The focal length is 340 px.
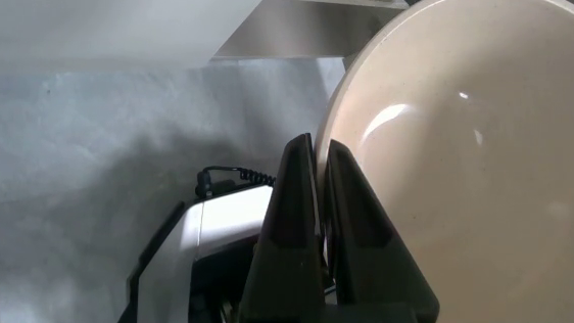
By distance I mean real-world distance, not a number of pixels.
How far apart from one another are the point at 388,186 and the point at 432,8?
0.271 feet

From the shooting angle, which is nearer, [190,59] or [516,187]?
[516,187]

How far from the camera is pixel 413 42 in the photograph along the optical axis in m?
0.138

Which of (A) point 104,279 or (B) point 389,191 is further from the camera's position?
(A) point 104,279

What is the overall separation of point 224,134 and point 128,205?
26.9 cm

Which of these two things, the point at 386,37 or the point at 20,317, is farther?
the point at 20,317

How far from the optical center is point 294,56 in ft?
2.553

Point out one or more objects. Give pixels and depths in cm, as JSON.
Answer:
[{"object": "large bowl", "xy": [477, 149], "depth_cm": 16.9}]

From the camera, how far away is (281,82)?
0.888 metres

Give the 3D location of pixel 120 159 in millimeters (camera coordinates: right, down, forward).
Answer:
(-357, -3, 715)

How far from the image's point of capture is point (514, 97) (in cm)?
15.7

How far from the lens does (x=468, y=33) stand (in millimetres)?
139

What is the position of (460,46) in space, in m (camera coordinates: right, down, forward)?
(0.076, -0.051, 0.145)

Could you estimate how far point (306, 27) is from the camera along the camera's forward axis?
786mm

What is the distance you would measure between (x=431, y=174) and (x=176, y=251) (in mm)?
484

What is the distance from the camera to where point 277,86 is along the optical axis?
0.883 meters

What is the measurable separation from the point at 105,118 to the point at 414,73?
27.60 inches

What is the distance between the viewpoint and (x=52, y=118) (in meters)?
0.653
